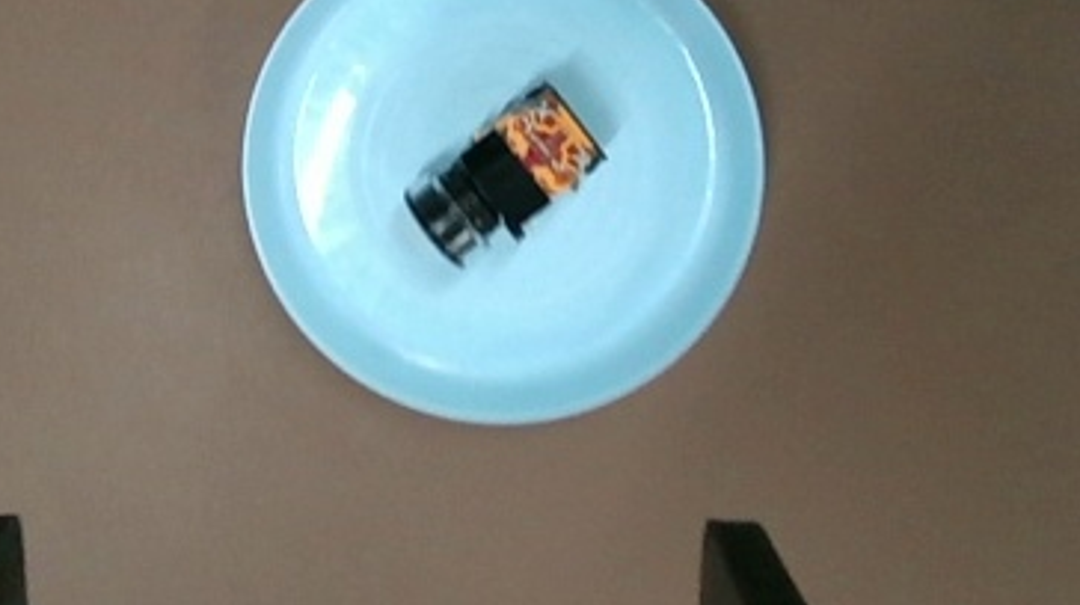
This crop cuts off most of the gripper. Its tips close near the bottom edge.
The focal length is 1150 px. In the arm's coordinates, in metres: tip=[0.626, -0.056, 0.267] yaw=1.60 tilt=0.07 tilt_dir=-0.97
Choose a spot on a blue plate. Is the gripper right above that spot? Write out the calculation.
Blue plate: pixel (449, 16)
Spot straight below the gripper: (446, 241)
Error right in the picture ≈ 0.002 m
Error up in the picture ≈ 0.078 m
Picture right, in the arm's axes = (cos(yaw), sin(yaw)) = (cos(1.60), sin(1.60)) = (-0.029, 1.000)
Picture up, in the arm's axes = (-sin(yaw), cos(yaw)) = (-1.000, -0.029)
Move = error right × picture right + error up × picture up = 0.002 × (-0.029, 1.000) + 0.078 × (-1.000, -0.029) = (-0.078, 0.000) m
Target = tip + move = (0.626, -0.056) + (-0.078, 0.000) = (0.548, -0.056) m
Length of the move = √((-0.078)² + 0.000²) = 0.078 m
Lined up (within 0.02 m)? 0.078 ≥ 0.02, so no
